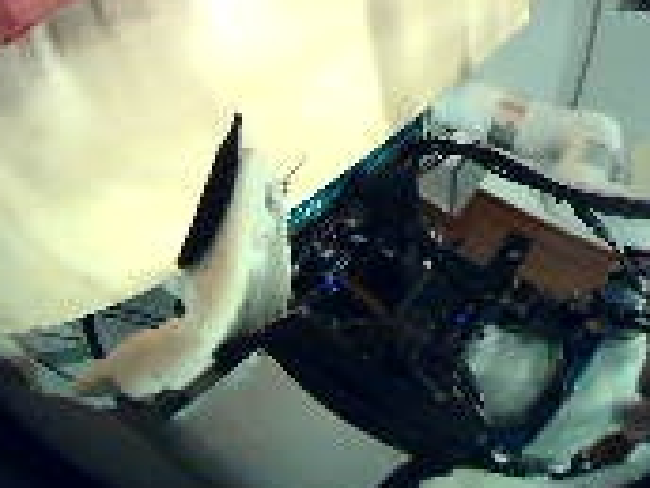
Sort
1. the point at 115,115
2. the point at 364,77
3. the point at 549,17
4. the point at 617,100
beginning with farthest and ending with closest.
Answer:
the point at 617,100 → the point at 549,17 → the point at 364,77 → the point at 115,115

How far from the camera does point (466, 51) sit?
1.141ft

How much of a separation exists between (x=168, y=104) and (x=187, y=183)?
73mm

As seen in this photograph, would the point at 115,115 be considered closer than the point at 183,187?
Yes

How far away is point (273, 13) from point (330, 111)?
12.1 cm

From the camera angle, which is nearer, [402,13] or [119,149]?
[119,149]

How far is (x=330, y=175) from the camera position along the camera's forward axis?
338 mm

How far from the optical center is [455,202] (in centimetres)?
142.2

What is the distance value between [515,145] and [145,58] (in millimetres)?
468

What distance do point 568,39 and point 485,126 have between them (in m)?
0.874

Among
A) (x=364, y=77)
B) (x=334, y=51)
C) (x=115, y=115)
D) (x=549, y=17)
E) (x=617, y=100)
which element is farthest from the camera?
(x=617, y=100)

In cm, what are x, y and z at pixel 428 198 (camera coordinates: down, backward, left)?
(-20.9, -156.8, -54.8)

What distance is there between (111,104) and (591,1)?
4.183 ft

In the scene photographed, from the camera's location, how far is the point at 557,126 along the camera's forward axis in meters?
0.319

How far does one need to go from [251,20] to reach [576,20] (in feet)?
3.904

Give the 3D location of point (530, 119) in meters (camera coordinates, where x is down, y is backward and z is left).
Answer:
(-0.140, -0.343, -0.302)

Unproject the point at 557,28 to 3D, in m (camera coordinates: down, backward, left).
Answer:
(-0.650, -0.665, -0.906)

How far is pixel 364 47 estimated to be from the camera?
9.06 inches

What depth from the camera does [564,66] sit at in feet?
2.568

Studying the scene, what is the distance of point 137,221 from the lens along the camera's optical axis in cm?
24.0

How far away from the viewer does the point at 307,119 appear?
258 millimetres

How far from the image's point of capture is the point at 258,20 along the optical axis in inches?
6.33

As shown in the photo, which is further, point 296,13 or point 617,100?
point 617,100
